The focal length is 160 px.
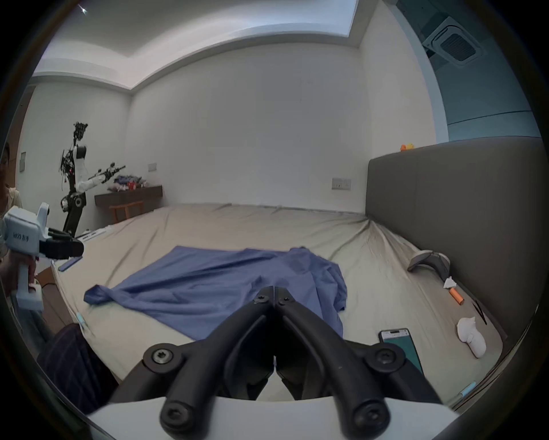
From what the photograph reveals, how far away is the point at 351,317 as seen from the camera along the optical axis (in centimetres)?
29.5

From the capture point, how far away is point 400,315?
10.47 inches

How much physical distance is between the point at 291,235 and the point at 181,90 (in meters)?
2.089

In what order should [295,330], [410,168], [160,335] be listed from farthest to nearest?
[410,168]
[160,335]
[295,330]

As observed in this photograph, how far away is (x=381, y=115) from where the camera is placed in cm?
95.4

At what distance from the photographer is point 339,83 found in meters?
1.101

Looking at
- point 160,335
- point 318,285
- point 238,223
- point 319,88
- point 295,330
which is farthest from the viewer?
point 319,88

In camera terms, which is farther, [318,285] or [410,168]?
[410,168]

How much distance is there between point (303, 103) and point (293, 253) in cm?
137.5

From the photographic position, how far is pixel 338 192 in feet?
4.528

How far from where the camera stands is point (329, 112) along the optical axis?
120.7 centimetres

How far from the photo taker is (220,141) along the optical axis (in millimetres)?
1428

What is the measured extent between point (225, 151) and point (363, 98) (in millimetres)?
1456

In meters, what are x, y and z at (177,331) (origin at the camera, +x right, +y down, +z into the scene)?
(-0.197, 0.225, 0.240)

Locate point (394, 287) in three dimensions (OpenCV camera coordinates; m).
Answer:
(0.355, 0.198, 0.368)

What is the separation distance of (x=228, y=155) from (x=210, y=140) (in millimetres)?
272

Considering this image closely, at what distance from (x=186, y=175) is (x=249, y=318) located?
1.866 metres

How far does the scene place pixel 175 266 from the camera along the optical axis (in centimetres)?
47.4

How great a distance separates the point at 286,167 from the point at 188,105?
136.6 centimetres

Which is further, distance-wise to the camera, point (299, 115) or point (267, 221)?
point (299, 115)

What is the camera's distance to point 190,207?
141.0cm

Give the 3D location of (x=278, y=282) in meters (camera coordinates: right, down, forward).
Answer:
(0.011, 0.166, 0.414)

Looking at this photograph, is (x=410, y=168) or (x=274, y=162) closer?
(x=410, y=168)
